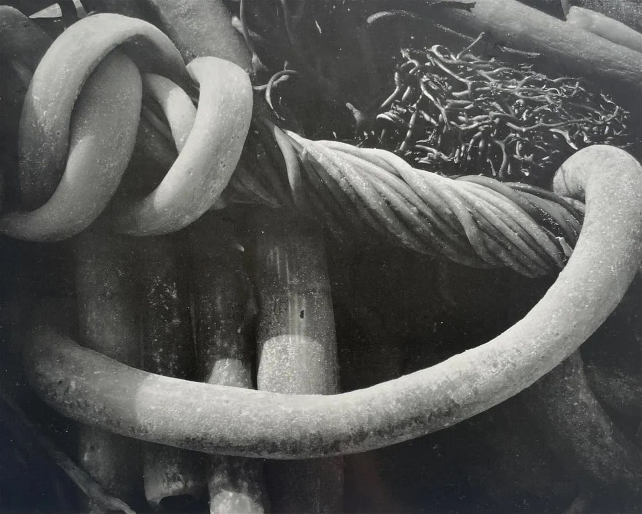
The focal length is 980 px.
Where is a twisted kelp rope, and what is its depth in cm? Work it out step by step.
Position in the image: (429, 206)
Edges: (286, 168), (573, 245)
Span in pixels = √((573 - 286)² + (245 - 168)²) = 297 px
Physical span ≈ 16.0 cm
Distance = focal length × physical span / span in pixels = 980 × 16.0 / 297 = 52.8 cm
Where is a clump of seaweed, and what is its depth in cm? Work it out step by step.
Position in the image: (492, 117)
Edges: (380, 107), (628, 130)
Span in pixels = √((628 - 380)² + (130 - 107)²) = 249 px
Physical span ≈ 14.0 cm
Distance = focal length × physical span / span in pixels = 980 × 14.0 / 249 = 55.1 cm
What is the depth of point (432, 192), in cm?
52.1
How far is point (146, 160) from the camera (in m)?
0.510
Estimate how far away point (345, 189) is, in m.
0.520
